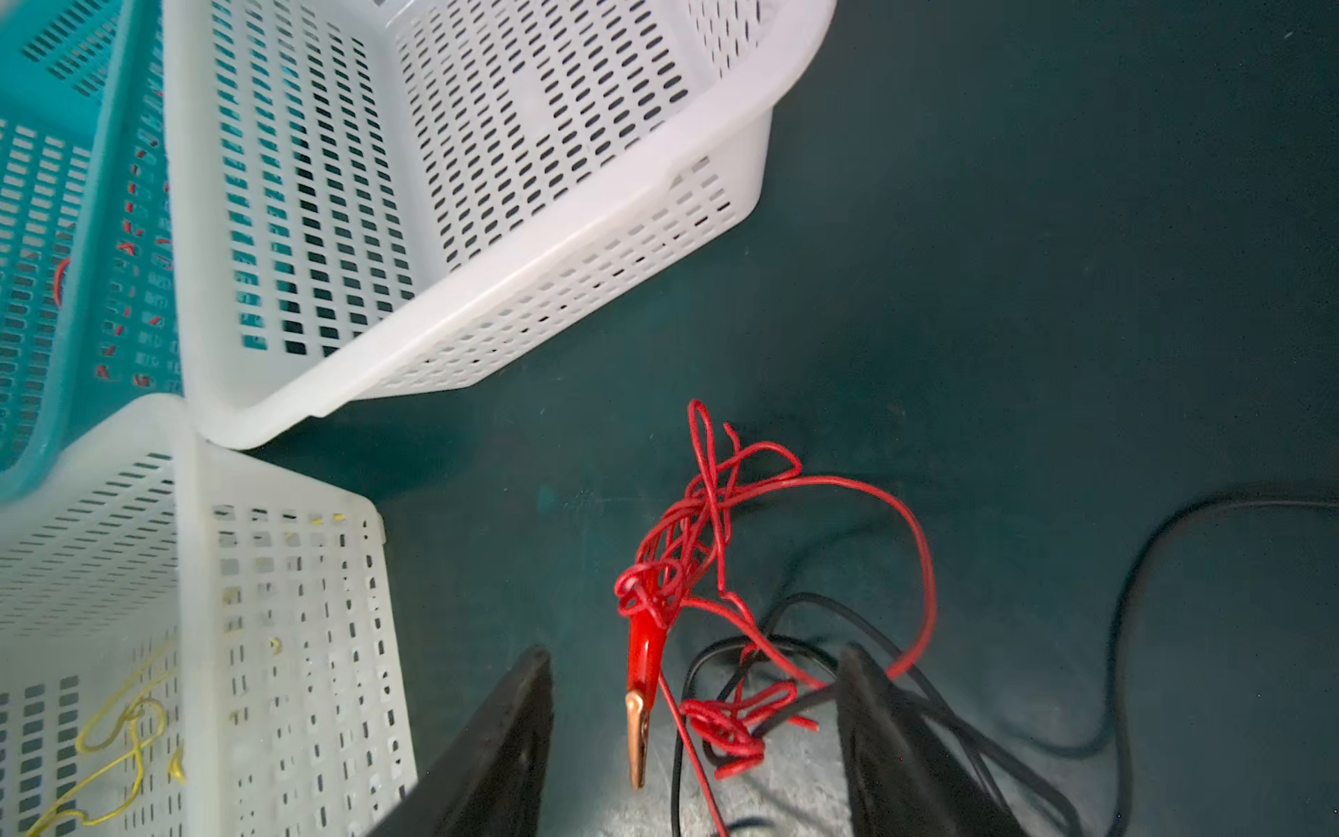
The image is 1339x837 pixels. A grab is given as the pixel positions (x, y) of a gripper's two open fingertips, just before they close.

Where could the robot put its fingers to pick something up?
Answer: [[610, 563], [752, 530]]

